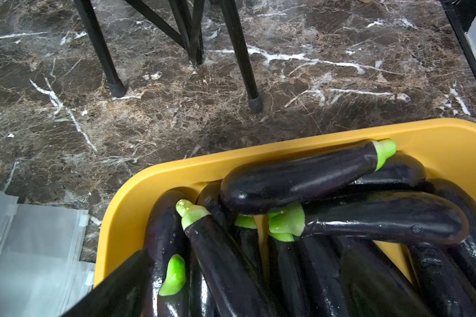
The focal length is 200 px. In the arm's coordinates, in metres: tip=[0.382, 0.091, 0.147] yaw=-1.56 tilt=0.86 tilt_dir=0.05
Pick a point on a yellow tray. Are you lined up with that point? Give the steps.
Yellow tray: pixel (462, 152)
Going straight down, the gripper lands at: (246, 247)
Gap right in the image ~ 0.209 m
Gap up in the image ~ 0.080 m
Image right, in the arm's axes = (cos(yaw), sin(yaw)) = (cos(-1.56), sin(-1.56)) = (0.011, -1.000)
Image up, in the arm's axes = (-sin(yaw), cos(yaw)) = (1.000, 0.011)
Move = gap right * image right + gap up * image up = 0.209 * (0.011, -1.000) + 0.080 * (1.000, 0.011) = (0.082, -0.208) m
New position = tip + move = (0.382, 0.091) + (0.082, -0.208) = (0.464, -0.117) m
Length of the move = sqrt(0.082**2 + (-0.208)**2) = 0.224 m
Lined up (within 0.02 m)? 0.224 >= 0.02, so no
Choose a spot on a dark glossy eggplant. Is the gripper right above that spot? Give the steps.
Dark glossy eggplant: pixel (452, 298)
Going straight down, the gripper lands at: (246, 247)
Gap right in the image ~ 0.168 m
Gap up in the image ~ -0.033 m
Image right, in the arm's axes = (cos(yaw), sin(yaw)) = (cos(-1.56), sin(-1.56)) = (0.011, -1.000)
Image up, in the arm's axes = (-sin(yaw), cos(yaw)) = (1.000, 0.011)
Move = gap right * image right + gap up * image up = 0.168 * (0.011, -1.000) + (-0.033) * (1.000, 0.011) = (-0.031, -0.168) m
New position = tip + move = (0.382, 0.091) + (-0.031, -0.168) = (0.351, -0.077) m
Length of the move = sqrt((-0.031)**2 + (-0.168)**2) = 0.171 m
Lined up (within 0.02 m)? 0.171 >= 0.02, so no
